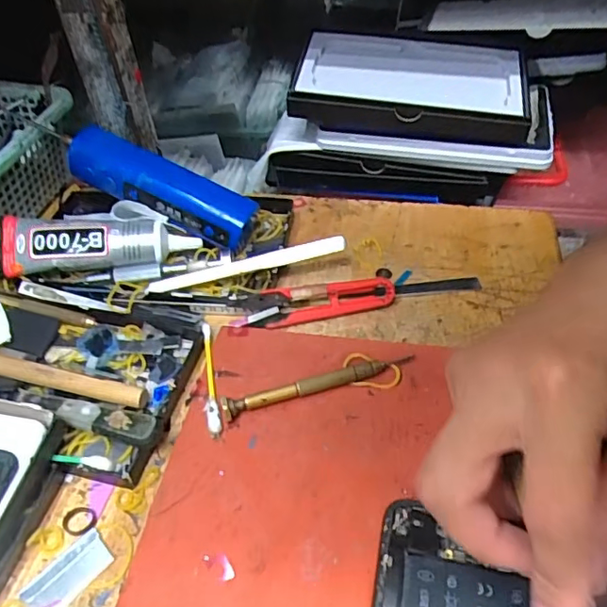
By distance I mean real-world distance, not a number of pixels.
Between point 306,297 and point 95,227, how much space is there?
0.144m

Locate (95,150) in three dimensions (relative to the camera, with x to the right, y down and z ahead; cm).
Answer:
(-13.7, -10.1, 36.6)

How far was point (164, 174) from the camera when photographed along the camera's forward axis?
1.212 feet

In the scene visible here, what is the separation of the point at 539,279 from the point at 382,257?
10.3cm

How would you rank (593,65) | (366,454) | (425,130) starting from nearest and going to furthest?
(366,454), (425,130), (593,65)

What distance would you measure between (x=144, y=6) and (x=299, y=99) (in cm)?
46.2

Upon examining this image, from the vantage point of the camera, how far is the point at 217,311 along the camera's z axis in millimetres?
354

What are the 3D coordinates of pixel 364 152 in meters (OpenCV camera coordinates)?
(0.047, -0.117, 0.431)

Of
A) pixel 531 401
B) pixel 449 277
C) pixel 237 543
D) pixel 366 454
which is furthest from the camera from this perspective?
pixel 449 277

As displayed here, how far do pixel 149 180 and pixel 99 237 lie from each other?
49 mm

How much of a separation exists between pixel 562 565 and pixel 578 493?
2.6 centimetres

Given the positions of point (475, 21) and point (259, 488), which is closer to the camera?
point (259, 488)

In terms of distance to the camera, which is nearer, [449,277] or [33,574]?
[33,574]

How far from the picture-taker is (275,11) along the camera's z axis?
2.305 feet

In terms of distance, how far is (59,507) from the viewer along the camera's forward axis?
0.897ft

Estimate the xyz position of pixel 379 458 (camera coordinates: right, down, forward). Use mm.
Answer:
(38, 77, 277)

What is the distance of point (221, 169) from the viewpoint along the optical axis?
0.623m

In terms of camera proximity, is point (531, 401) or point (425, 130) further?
point (425, 130)

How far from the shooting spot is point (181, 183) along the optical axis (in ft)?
1.211

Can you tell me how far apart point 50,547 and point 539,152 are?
0.391 m

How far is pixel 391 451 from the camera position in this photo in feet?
0.917

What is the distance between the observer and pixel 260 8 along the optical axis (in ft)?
2.287

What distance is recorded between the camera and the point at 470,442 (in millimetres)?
203
